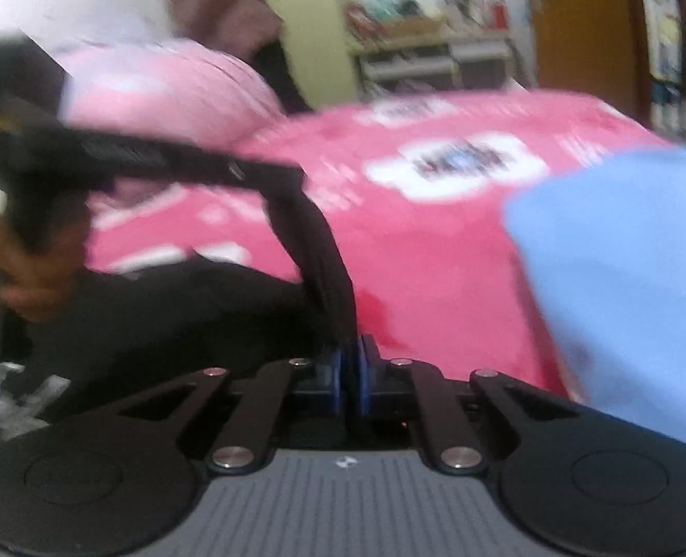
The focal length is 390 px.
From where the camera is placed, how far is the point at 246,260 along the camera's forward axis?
0.356 m

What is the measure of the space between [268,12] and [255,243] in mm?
1168

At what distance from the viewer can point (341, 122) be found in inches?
32.43

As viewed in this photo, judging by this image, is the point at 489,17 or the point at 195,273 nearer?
the point at 195,273

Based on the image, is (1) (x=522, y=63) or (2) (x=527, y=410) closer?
(2) (x=527, y=410)

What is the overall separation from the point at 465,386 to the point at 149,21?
147.4 centimetres

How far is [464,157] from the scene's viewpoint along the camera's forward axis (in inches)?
18.77

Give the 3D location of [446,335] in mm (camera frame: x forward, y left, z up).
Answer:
(228, -62, -35)

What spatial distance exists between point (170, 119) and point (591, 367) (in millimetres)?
741

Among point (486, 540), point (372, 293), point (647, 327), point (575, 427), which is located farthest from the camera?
point (372, 293)

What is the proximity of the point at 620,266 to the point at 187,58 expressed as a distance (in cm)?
97.4

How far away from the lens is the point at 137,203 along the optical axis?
660 millimetres

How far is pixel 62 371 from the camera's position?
0.837 ft

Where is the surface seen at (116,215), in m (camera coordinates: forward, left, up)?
(0.639, 0.431, 0.114)

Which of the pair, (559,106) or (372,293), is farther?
(559,106)

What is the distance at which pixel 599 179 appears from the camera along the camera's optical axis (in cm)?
20.3

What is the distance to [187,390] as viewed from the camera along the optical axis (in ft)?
0.265

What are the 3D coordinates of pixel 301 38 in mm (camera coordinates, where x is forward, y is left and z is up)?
(1754, 225, 1265)

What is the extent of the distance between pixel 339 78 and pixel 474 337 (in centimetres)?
195.3

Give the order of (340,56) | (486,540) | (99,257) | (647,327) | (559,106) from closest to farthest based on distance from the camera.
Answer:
1. (486,540)
2. (647,327)
3. (99,257)
4. (559,106)
5. (340,56)

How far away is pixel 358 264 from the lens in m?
0.312

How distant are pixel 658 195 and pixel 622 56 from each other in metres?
2.273

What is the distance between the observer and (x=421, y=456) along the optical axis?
60 millimetres
